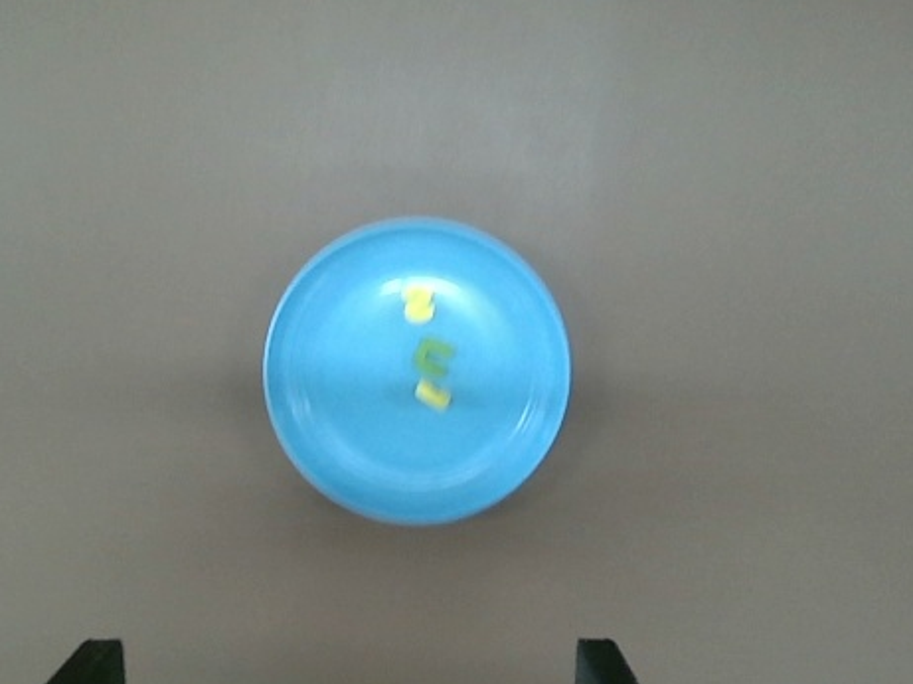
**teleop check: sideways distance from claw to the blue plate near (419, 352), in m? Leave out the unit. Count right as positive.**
+0.02

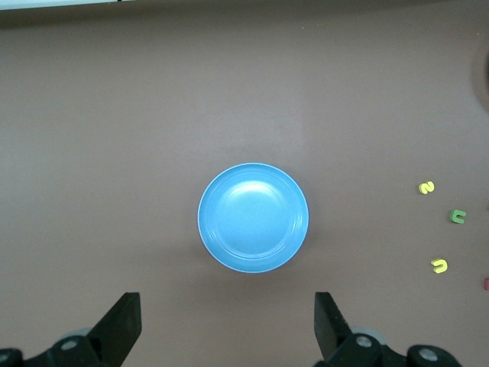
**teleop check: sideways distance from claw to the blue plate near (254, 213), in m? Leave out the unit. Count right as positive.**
+0.02

